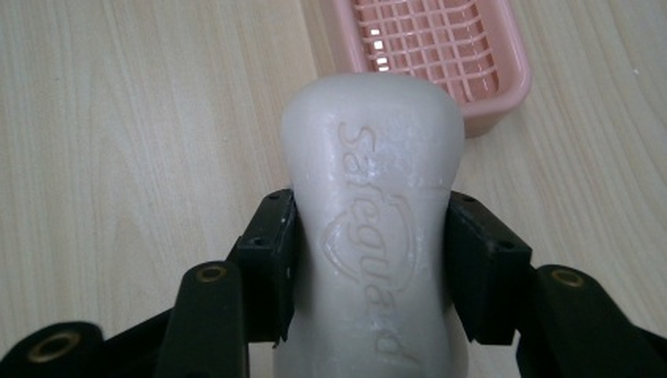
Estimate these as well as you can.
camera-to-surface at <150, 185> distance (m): 0.175
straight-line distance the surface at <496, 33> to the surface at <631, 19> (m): 0.107
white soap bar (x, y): <370, 229>
